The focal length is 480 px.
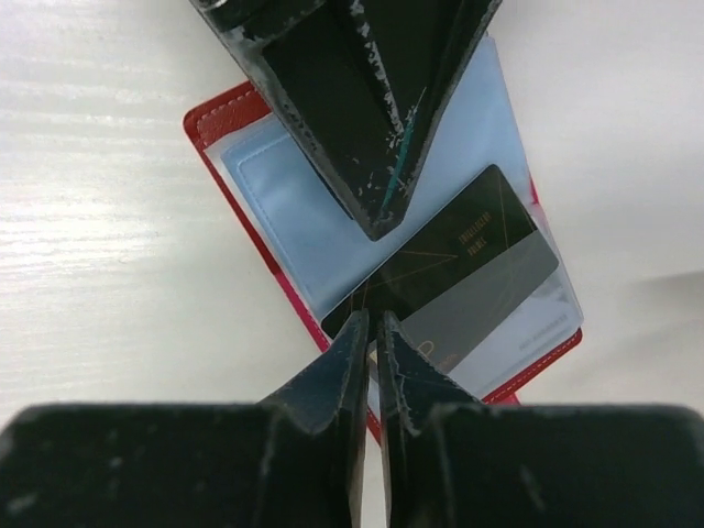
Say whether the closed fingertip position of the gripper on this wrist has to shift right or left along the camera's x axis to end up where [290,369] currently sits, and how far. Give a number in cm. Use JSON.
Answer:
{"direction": "left", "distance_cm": 2.9}

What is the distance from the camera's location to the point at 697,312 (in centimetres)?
23.4

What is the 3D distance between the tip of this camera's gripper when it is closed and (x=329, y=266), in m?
0.027

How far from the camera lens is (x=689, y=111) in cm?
20.0

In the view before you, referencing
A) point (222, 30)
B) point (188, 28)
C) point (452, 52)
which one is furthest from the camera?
point (188, 28)

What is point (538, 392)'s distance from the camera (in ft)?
0.709

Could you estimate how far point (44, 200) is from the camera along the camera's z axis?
0.142 meters

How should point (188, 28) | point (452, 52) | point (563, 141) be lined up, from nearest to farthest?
point (452, 52), point (188, 28), point (563, 141)

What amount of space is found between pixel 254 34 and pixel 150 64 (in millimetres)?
71

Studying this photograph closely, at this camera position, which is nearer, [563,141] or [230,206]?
[230,206]

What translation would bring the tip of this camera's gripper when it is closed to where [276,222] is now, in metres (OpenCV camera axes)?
(-0.031, -0.031, 0.008)

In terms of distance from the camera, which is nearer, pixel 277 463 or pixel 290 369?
pixel 277 463

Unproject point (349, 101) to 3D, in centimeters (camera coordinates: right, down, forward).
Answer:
(-0.1, -4.0, 11.6)

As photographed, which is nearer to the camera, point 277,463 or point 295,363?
point 277,463

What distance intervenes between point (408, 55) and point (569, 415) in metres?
0.103

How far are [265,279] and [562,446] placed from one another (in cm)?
14.2

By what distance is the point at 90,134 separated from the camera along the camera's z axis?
141 millimetres

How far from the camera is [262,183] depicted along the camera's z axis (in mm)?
153

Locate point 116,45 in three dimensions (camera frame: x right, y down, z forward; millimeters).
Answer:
(-66, -62, 137)

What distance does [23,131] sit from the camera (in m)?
0.137

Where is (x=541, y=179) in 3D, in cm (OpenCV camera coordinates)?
(7.7, -3.4, 18.8)

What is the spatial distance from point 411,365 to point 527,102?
127 mm

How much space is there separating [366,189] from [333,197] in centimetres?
2.7

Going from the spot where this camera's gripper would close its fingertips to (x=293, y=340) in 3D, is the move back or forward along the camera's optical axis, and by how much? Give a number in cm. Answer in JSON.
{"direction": "forward", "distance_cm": 2.6}

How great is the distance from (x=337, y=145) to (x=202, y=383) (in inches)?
3.91

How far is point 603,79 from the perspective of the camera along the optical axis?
0.184m

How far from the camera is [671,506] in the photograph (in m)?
0.028
